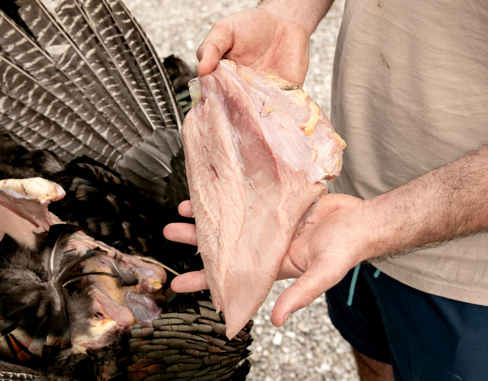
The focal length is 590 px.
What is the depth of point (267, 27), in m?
0.62
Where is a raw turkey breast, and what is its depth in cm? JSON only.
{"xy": [252, 179], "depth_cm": 55.2}
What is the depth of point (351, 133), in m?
0.62
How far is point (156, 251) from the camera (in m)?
0.64
